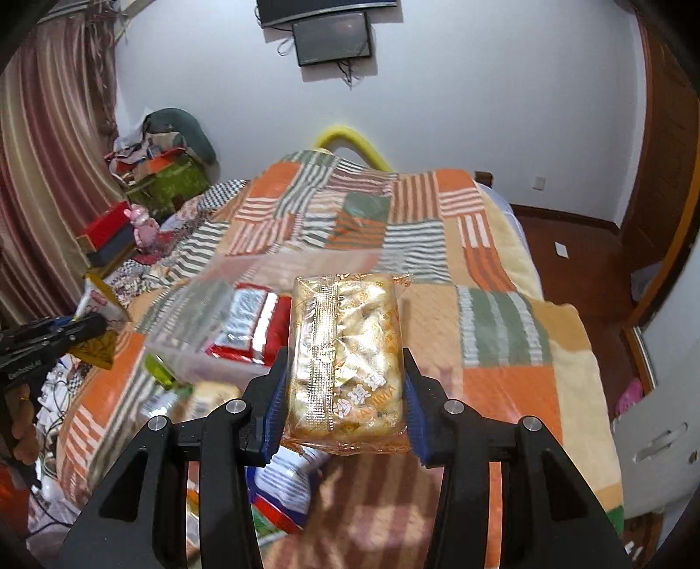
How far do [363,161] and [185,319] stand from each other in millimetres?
1406

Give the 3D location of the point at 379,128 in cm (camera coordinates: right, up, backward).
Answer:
(20.7, 90.3, -131.2)

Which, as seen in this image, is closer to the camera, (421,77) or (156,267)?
(156,267)

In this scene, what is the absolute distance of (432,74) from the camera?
101.8 cm

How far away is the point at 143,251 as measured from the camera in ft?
3.028

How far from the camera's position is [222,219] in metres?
0.680

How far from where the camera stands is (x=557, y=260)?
1.129m

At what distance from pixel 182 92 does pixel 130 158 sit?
56.1 centimetres

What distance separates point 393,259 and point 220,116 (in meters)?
1.610

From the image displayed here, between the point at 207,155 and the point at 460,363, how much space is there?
1.847 metres

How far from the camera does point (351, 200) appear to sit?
2.022 ft

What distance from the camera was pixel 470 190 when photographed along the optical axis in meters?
0.561

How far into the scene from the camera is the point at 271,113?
1.312 meters

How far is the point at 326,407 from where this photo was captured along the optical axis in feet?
0.296

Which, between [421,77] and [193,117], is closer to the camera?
[421,77]

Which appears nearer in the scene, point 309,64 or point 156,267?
point 156,267

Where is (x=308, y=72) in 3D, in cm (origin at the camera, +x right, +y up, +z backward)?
(-18.2, 118.8, -111.7)

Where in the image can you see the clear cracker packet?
(346, 359)
